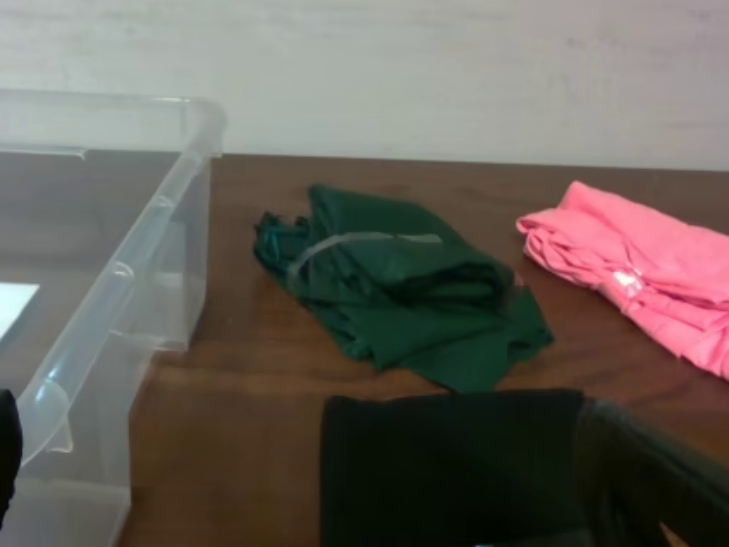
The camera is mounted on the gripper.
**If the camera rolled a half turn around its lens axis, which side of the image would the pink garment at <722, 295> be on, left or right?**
left

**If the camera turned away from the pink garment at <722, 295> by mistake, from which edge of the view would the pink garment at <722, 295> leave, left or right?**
right

